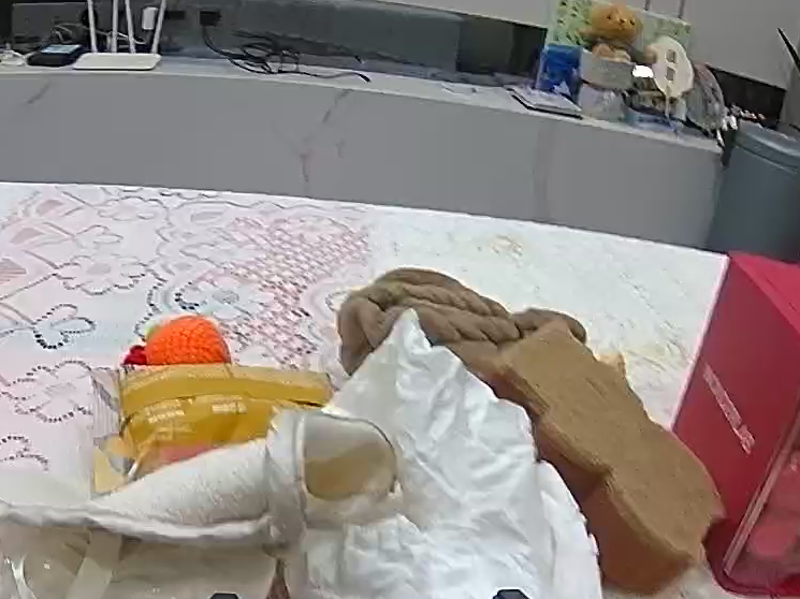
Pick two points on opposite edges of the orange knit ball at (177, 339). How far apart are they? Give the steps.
True span ≈ 3.8 cm
Edges: (143, 341), (224, 338)
Apparent span = √((224 - 143)² + (341 - 338)²) = 81 px
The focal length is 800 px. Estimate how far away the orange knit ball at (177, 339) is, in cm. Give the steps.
Depth = focal length × true span / apparent span = 800 × 3.8 / 81 = 37.5 cm
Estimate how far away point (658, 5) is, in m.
1.747
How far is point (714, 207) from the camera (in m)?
1.786
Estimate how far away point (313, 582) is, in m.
0.253
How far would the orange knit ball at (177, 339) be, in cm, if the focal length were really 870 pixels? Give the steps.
Depth = focal length × true span / apparent span = 870 × 3.8 / 81 = 40.8 cm
